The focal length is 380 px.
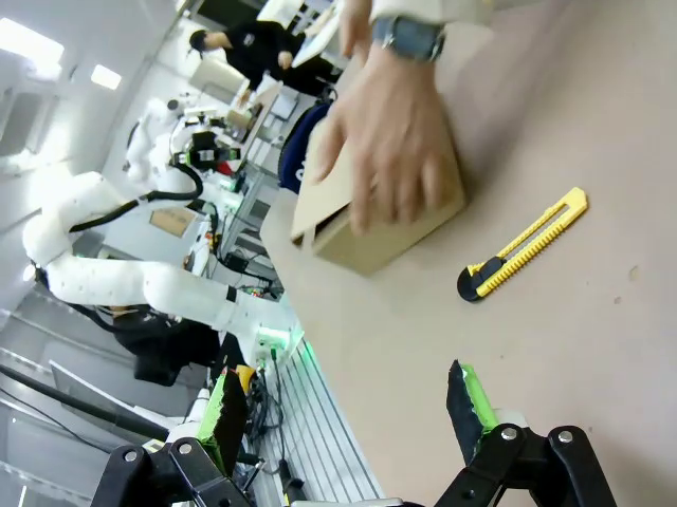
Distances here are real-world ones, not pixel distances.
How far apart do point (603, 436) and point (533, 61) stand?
0.401 meters

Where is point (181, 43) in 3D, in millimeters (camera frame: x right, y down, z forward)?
(-2402, -3345, 4846)

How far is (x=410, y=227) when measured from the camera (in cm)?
42.7

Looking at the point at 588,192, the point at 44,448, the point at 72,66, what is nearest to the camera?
the point at 588,192

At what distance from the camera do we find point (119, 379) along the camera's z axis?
3439mm

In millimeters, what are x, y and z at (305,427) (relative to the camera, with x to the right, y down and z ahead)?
(-72, 352, 767)

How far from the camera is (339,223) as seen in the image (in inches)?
17.24

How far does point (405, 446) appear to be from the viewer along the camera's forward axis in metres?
0.339

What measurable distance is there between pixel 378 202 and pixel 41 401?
11.644ft

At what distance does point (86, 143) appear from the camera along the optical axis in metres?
3.843

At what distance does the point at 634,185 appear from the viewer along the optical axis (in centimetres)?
22.9

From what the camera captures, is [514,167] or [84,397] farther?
[84,397]

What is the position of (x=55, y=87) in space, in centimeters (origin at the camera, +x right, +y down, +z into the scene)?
(-240.1, -149.0, 236.3)

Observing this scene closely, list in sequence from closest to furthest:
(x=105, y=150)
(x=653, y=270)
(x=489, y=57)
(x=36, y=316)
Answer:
(x=653, y=270), (x=489, y=57), (x=36, y=316), (x=105, y=150)

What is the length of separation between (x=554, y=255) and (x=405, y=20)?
24.6 cm

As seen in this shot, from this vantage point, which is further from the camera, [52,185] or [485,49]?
[52,185]

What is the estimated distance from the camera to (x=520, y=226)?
1.056 ft

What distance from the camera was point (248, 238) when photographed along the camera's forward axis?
2631 mm

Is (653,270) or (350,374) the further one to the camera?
(350,374)

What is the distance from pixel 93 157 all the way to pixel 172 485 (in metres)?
5.693

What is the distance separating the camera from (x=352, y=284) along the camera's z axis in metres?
0.544

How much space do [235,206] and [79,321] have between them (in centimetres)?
294.8

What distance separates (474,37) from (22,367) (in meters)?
3.756
